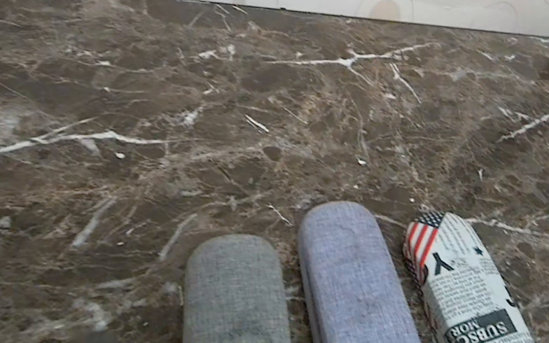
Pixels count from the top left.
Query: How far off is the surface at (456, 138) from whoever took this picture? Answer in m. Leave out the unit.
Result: 0.502
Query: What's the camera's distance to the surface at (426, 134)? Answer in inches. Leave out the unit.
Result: 19.4
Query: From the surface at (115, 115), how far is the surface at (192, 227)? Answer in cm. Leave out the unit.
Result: 12.0
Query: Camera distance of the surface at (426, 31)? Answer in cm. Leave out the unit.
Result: 64.4
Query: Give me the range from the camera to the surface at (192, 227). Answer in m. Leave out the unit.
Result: 0.363
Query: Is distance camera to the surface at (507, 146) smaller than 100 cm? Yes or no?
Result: yes
